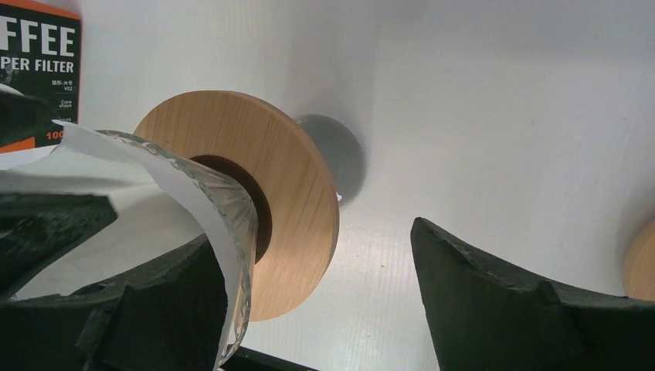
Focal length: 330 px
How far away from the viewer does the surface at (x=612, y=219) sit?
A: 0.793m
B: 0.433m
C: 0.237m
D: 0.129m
C
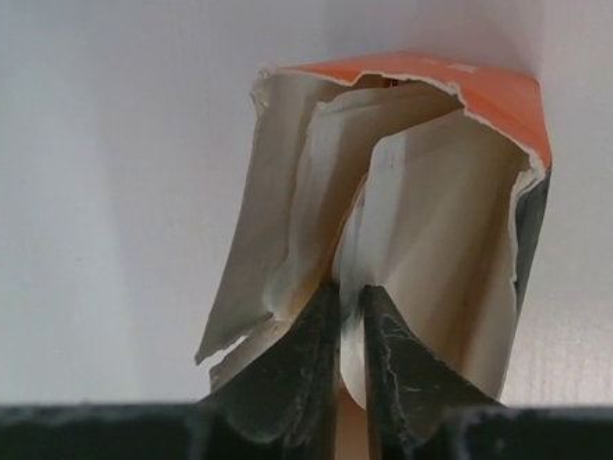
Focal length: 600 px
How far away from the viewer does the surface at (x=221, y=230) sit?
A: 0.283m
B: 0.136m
A
